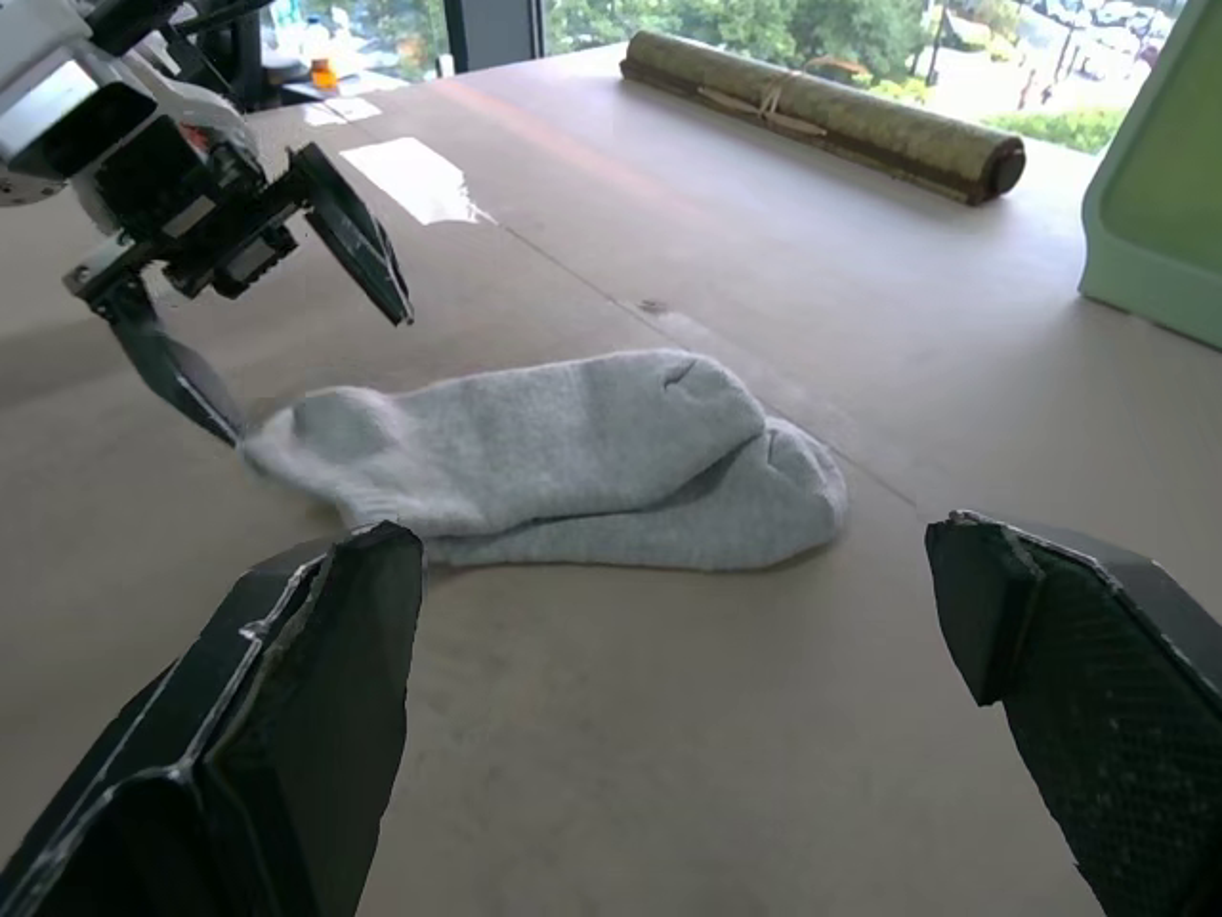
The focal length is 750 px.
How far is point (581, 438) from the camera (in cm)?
26.5
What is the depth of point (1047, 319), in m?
0.34
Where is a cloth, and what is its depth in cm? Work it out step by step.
Location: (642, 457)
Edge pixels: (247, 460), (831, 460)
Size in the image = 831 - 247 = 584 px
Physical size: about 20.6 cm
Distance from the camera = focal length * physical size / size in the image = 750 * 20.6 / 584 = 26.5 cm
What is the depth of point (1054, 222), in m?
0.41
